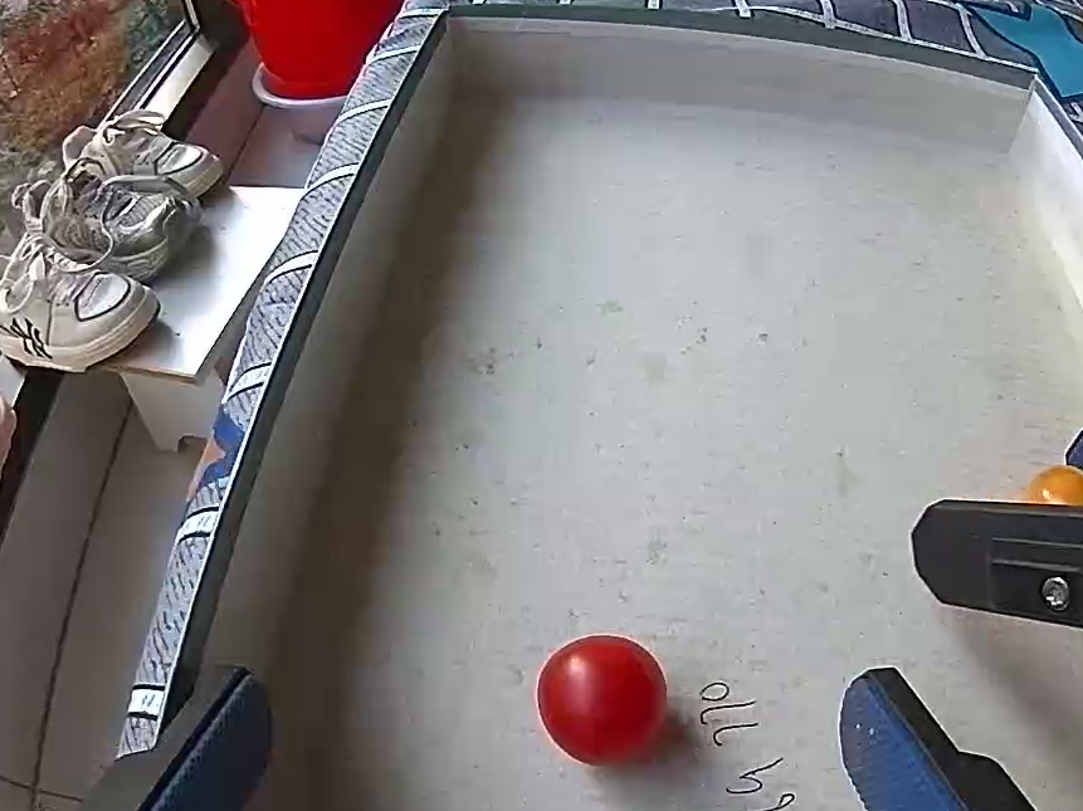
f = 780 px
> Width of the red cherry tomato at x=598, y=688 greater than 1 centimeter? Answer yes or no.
yes
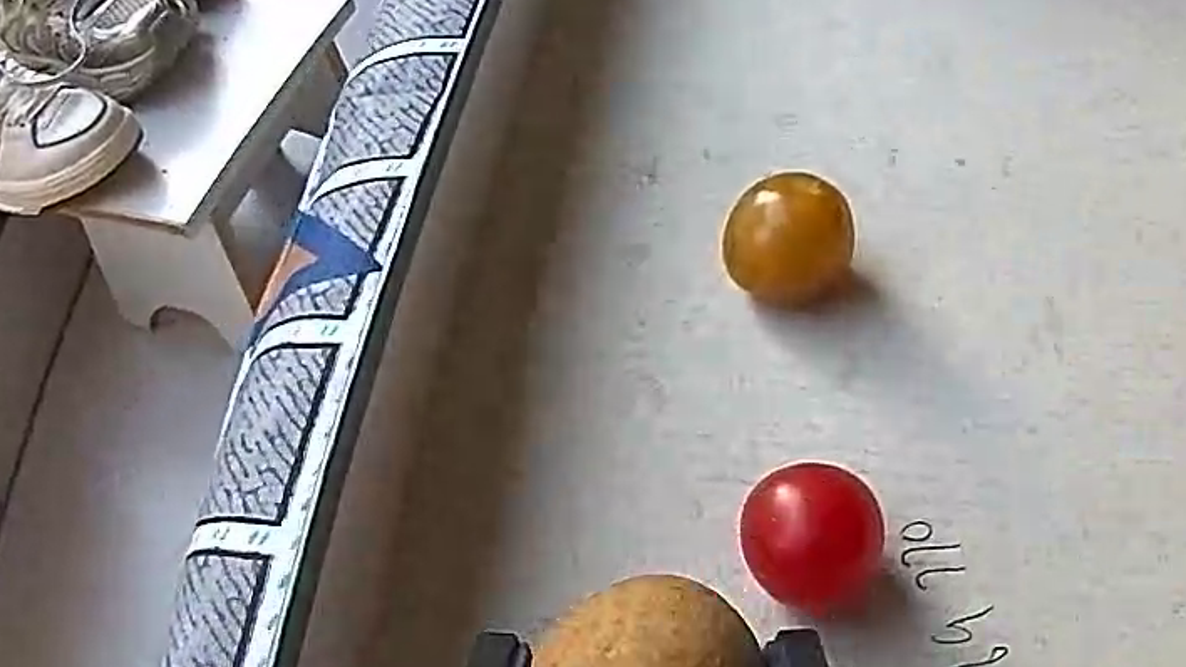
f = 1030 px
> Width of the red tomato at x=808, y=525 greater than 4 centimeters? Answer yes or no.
no
